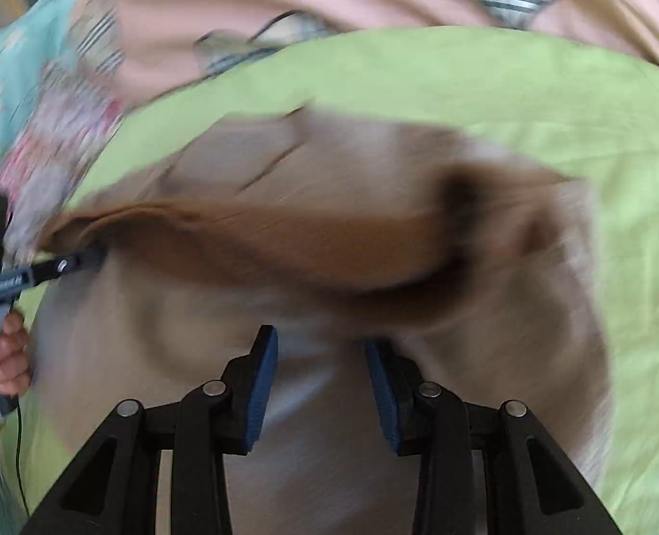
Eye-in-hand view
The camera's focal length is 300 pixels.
the spot at (x=495, y=65) vs the spot at (x=245, y=370) nearer - the spot at (x=245, y=370)
3D dist the spot at (x=256, y=374) to the spot at (x=373, y=157) - 5.2 inches
closer: the spot at (x=373, y=157) or the spot at (x=256, y=374) - the spot at (x=256, y=374)
the spot at (x=356, y=403) vs the spot at (x=537, y=64) nearer - the spot at (x=356, y=403)
